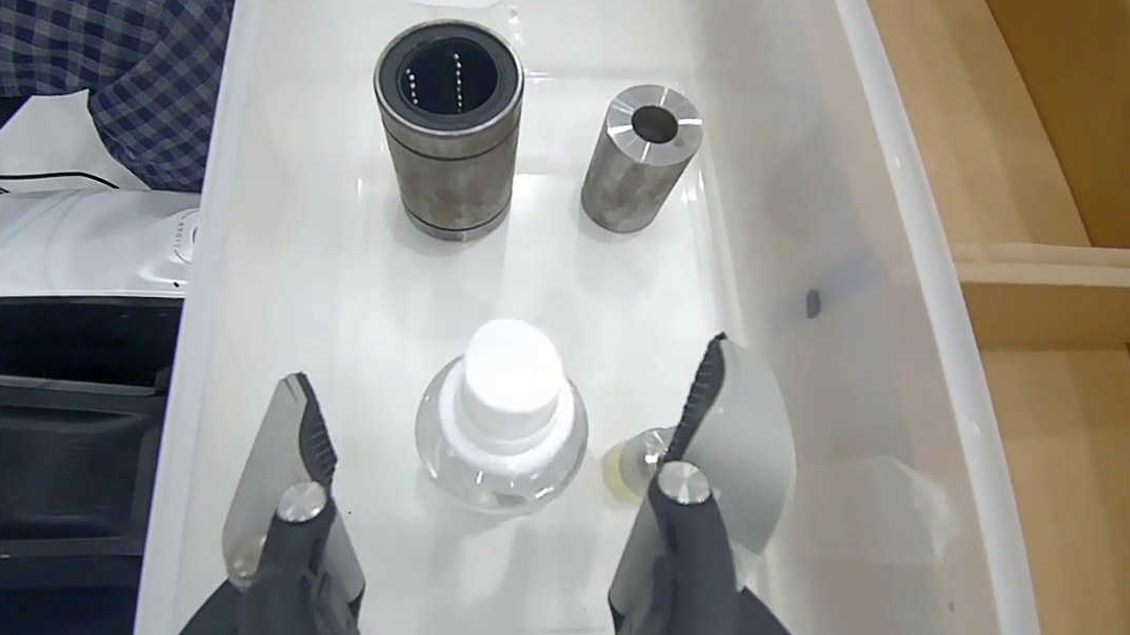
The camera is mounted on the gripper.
Q: Counting the dark ringed bearing sleeve @ (447, 136) and the silver metal cylinder @ (642, 160), how many lie further left in the image than the silver metal cylinder @ (642, 160): one or none?
A) none
B) one
A: B
Q: If a pointer moved straight across the picture from right to left, would it pass the silver metal cylinder @ (642, 160) before the dark ringed bearing sleeve @ (447, 136)?
A) no
B) yes
A: B
